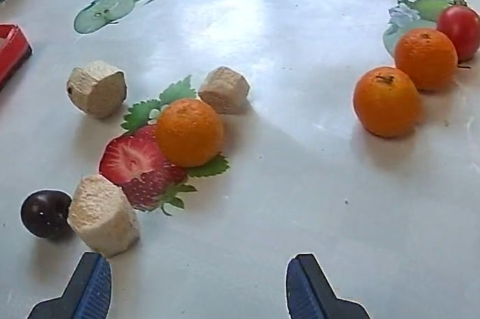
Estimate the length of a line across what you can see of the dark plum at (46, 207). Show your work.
True size ≈ 2.6 cm
Opposite edges: (46, 189), (46, 240)
Size in pixels = 240 - 189 = 51 px
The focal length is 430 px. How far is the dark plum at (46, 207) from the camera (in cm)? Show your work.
Distance = focal length * true size / size in pixels = 430 * 2.6 / 51 = 21.9 cm
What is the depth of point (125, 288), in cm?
18.9
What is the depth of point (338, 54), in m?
0.252
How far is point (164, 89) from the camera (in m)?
0.272
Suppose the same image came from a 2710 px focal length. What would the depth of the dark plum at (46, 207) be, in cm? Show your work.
Distance = focal length * true size / size in pixels = 2710 * 2.6 / 51 = 138.2 cm
